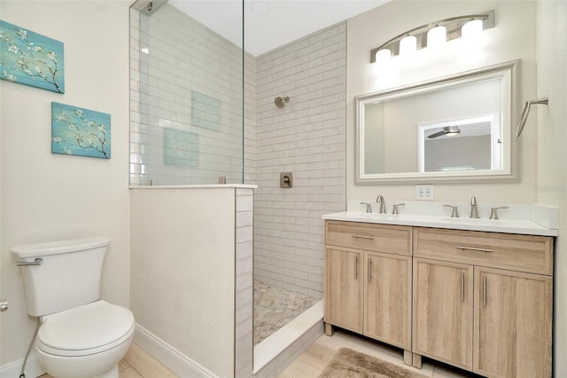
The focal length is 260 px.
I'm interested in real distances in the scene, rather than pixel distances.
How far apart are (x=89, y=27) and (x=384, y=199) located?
8.46 ft

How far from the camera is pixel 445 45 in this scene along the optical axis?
77.2 inches

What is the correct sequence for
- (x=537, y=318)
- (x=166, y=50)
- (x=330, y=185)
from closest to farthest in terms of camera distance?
1. (x=537, y=318)
2. (x=166, y=50)
3. (x=330, y=185)

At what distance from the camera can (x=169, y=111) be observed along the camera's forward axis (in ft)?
6.31

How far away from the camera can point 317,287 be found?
8.50 ft

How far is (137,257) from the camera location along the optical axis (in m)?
1.99

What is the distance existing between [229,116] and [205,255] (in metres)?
0.86

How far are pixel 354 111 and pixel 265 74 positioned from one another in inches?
49.8

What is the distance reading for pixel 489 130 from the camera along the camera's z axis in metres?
1.81

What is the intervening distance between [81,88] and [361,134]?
2.19m

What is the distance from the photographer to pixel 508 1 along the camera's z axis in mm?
1743

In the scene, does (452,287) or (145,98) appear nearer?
(452,287)

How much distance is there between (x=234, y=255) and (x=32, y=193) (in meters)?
1.35

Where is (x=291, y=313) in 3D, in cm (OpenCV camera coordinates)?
(7, 109, 228)

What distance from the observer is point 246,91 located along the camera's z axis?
302cm

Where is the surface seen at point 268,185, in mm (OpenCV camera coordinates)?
(-168, -36, 2982)

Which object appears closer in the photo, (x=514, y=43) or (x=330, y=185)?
(x=514, y=43)

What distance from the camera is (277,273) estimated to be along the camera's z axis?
2.89 meters

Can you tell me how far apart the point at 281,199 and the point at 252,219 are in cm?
145

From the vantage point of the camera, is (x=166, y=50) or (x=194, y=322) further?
(x=166, y=50)

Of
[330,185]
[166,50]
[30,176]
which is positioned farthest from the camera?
[330,185]

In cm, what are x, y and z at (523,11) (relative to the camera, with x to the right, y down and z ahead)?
(157, -116, 170)

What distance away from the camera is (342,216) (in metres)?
1.95
